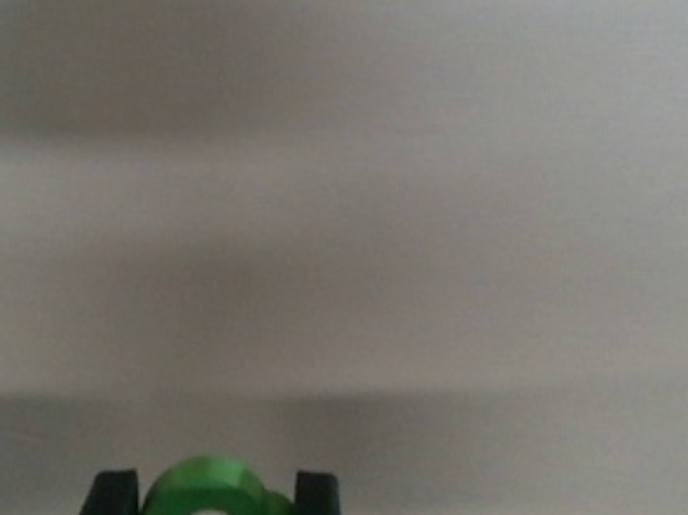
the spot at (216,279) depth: 18.3 cm
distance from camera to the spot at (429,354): 19.3 cm
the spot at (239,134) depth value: 17.4 cm
